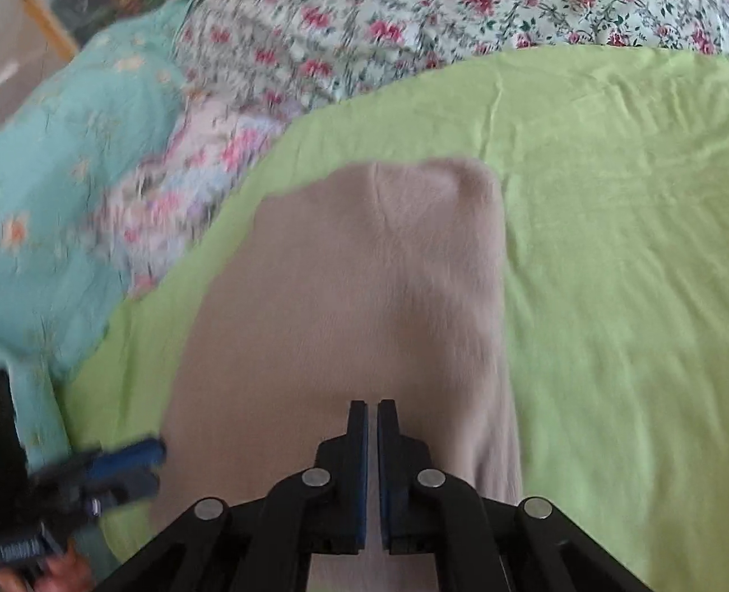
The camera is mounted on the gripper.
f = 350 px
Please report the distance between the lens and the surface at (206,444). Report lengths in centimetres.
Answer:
Around 17.3 cm.
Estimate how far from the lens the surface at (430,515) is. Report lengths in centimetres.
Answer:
About 6.5 cm from the camera.
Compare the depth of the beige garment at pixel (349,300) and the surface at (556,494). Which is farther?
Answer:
Looks like the beige garment at pixel (349,300).
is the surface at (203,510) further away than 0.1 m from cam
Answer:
no
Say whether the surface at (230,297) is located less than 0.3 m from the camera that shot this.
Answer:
yes
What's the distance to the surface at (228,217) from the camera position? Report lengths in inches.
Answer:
I'd say 21.2 in.
